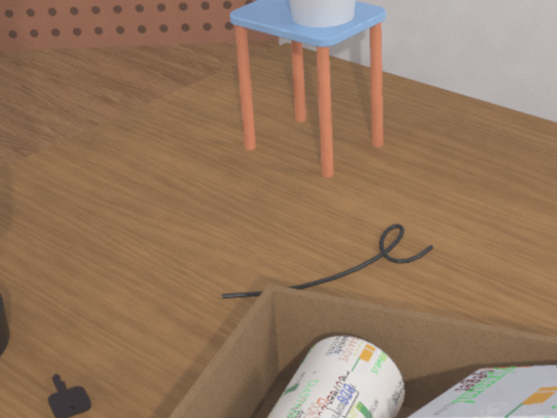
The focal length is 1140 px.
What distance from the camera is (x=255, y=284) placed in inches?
34.78

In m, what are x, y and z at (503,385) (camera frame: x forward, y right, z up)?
(0.630, 0.124, -0.097)

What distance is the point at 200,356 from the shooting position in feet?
2.650

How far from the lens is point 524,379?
2.084ft

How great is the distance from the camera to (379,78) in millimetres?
1042

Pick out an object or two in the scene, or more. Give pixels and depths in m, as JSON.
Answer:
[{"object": "key", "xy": [68, 400], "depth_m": 0.768}]

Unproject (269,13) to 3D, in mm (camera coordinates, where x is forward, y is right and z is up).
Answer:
(1020, -8, 175)

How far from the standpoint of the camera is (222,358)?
26.77 inches

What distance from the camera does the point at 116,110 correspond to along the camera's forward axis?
271.0 cm

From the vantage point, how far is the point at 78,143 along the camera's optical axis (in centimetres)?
112.1

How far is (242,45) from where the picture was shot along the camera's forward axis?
103.4 cm
